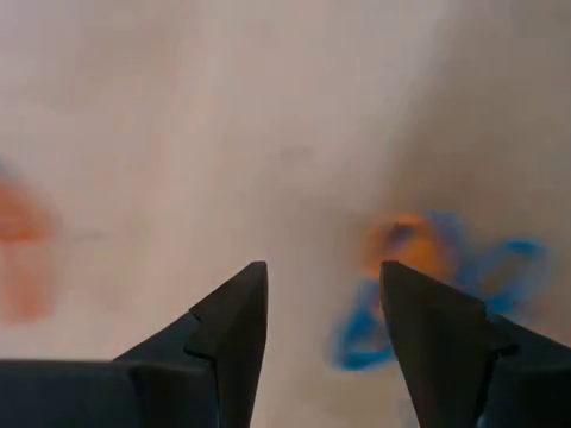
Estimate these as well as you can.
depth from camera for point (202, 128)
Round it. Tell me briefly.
Close to 6 inches.
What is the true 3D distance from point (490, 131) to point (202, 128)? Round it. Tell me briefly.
approx 4 inches
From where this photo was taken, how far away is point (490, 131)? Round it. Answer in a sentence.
Its depth is about 5 inches.
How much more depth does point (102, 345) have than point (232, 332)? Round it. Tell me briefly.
Just about 5 inches.
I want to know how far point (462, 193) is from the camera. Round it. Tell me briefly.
Depth: 6 inches.
